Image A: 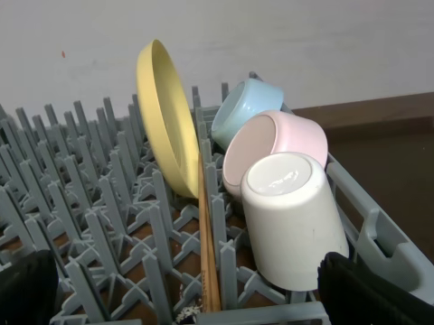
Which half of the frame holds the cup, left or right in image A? right
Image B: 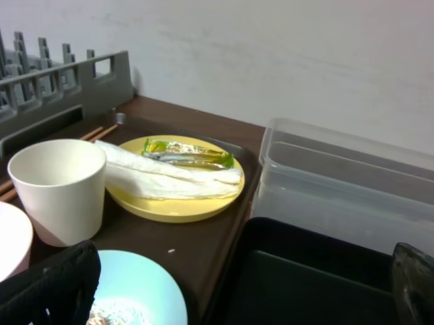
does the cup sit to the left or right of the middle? left
